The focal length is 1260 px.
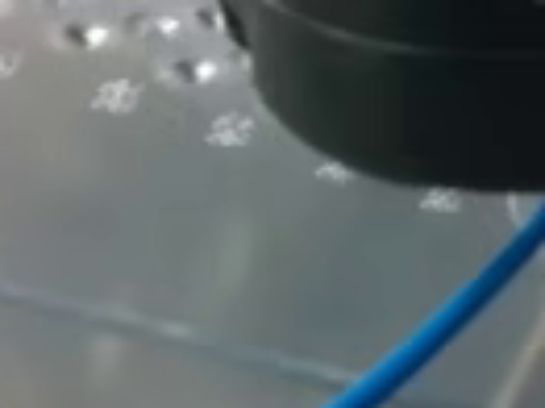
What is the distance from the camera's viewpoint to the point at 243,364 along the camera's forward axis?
0.191m

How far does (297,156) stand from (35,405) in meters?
0.076

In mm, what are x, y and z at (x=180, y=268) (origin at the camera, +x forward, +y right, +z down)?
(204, -14, 10)

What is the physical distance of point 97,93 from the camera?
233mm

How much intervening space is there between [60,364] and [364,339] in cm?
4.7

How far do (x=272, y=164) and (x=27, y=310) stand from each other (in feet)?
0.188

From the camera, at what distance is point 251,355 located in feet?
0.631

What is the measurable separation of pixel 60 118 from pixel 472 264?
0.243ft

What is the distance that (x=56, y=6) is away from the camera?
9.92 inches

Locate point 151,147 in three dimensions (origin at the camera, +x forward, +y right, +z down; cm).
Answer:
(22.6, -2.0, -0.9)

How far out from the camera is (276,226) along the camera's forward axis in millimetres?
217

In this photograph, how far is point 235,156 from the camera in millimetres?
229

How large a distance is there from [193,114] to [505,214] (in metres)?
0.060

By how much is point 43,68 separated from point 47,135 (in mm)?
19

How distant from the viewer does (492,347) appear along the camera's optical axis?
206 millimetres

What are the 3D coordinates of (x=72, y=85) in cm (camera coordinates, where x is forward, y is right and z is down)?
(23.4, -3.4, -2.0)

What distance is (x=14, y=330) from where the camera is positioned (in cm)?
18.6

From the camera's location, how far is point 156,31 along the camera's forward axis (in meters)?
0.256
